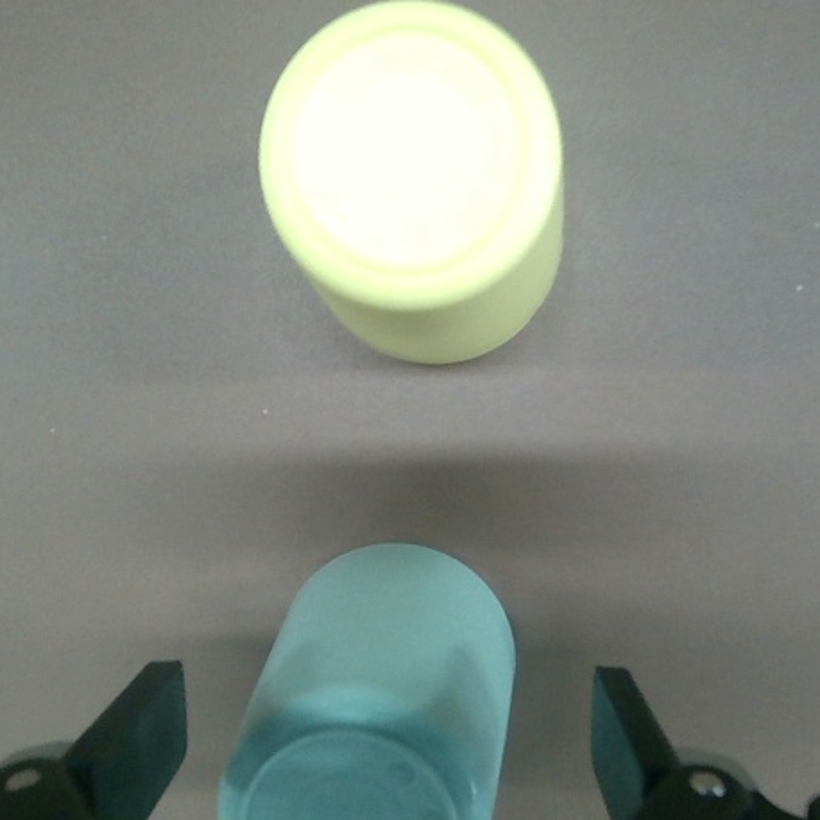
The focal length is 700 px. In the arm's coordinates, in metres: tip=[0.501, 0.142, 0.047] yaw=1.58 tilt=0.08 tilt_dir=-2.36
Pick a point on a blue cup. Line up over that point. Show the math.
Blue cup: at (375, 726)
Where the gripper would land: (395, 684)
Error right in the image ≈ 0.000 m
Error up in the image ≈ 0.006 m, ignoring height (the point only appears below the landing spot because of the viewpoint)
Image right, in the arm's axes = (cos(yaw), sin(yaw)) = (cos(1.58), sin(1.58)) = (-0.009, 1.000)
Image up, in the arm's axes = (-sin(yaw), cos(yaw)) = (-1.000, -0.009)
Move = error right × image right + error up × image up = 0.000 × (-0.009, 1.000) + 0.006 × (-1.000, -0.009) = (-0.006, 0.000) m
New position = tip + move = (0.501, 0.142) + (-0.006, 0.000) = (0.495, 0.142) m
Length of the move = √((-0.006)² + 0.000²) = 0.006 m
Lined up before the move (within 0.02 m)? 0.006 < 0.02, so yes
